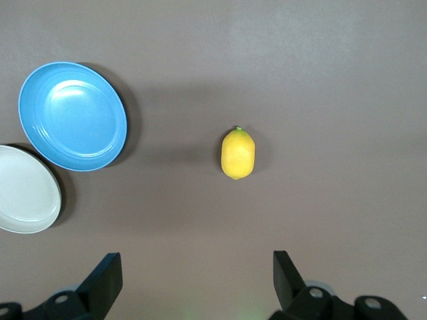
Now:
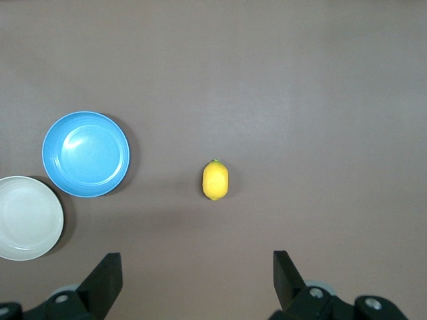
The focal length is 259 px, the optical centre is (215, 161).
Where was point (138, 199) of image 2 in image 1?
[143, 172]
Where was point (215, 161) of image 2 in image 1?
[238, 130]
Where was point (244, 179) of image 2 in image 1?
[276, 151]
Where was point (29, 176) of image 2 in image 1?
[12, 144]
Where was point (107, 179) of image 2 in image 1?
[104, 149]
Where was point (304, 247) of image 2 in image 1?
[344, 232]
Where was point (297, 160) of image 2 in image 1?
[351, 127]
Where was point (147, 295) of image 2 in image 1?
[161, 270]
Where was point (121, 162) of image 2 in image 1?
[118, 128]
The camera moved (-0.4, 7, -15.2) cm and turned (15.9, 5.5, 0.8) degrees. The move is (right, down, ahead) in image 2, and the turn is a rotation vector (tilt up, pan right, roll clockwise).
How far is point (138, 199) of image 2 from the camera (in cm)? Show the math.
In image 1: (143, 172)
Lens distortion: small
Without the rotation = (143, 172) rotated by (-15.9, -5.5, -0.8) degrees = (111, 250)
Disparity in y = 250 - 199 = 51 px
Pixels from centre = 250 - 161 = 89 px
Depth = (focal length * move down - pixels from centre * move ahead) / disparity = (259 * 7 - 89 * (-15.2)) / 51 = (1813 - (-1352.8)) / 51 = 3165.8 / 51 = 62.1 cm
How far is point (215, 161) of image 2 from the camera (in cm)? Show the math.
In image 1: (238, 130)
Lens distortion: small
Without the rotation = (238, 130) rotated by (-15.9, -5.5, -0.8) degrees = (213, 202)
Disparity in y = 202 - 161 = 41 px
Pixels from centre = 202 - 161 = 41 px
Depth = (focal length * move down - pixels from centre * move ahead) / disparity = (259 * 7 - 41 * (-15.2)) / 41 = (1813 - (-623.2)) / 41 = 2436.2 / 41 = 59.4 cm
